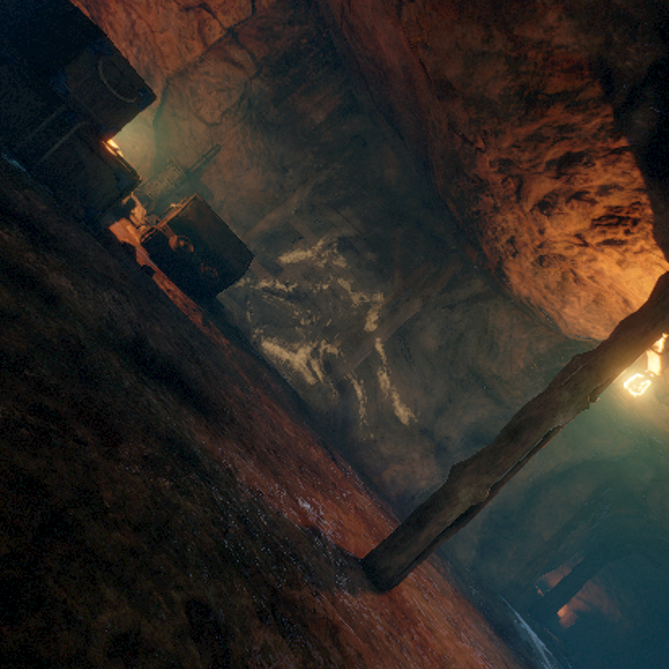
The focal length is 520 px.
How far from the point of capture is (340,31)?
368 inches

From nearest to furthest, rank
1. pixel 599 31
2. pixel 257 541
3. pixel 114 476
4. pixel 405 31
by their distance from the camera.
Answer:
pixel 114 476
pixel 257 541
pixel 599 31
pixel 405 31

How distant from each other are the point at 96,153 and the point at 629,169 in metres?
6.20

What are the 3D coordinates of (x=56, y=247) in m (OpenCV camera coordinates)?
(-2.46, -0.77, 4.52)

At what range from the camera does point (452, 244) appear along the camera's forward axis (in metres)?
10.8

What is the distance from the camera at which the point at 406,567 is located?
17.9 feet

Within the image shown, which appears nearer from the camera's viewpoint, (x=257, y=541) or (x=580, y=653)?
(x=257, y=541)

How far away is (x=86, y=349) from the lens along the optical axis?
11.8 feet

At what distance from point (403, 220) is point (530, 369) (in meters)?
4.16

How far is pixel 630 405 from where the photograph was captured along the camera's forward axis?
31.1 feet

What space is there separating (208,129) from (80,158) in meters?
5.34

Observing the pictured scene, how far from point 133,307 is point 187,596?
136 inches

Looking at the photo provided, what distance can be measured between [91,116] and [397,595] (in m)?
6.57

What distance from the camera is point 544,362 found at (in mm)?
11090

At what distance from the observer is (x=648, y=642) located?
19.8m

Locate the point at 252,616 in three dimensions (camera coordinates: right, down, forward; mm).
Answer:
(-398, 1352, 2563)

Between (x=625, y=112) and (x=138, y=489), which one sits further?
(x=625, y=112)

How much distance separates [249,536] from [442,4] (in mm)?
5495

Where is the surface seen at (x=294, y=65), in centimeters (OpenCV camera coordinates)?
(-83, -558, 1052)

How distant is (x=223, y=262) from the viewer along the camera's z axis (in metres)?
8.70

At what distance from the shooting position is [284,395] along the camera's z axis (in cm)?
883

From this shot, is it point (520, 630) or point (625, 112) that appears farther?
point (520, 630)

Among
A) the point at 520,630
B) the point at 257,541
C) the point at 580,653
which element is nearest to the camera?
the point at 257,541
